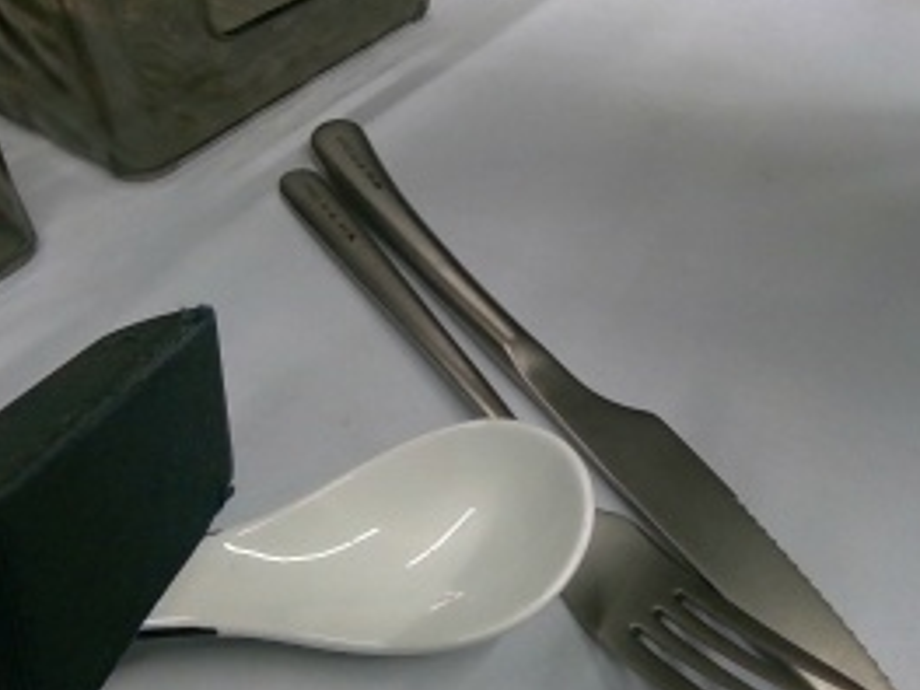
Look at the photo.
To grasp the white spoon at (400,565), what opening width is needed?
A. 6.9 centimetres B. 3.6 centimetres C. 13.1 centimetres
B
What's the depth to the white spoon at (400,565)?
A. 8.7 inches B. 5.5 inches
B
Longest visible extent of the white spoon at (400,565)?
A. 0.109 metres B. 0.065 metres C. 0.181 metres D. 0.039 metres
B
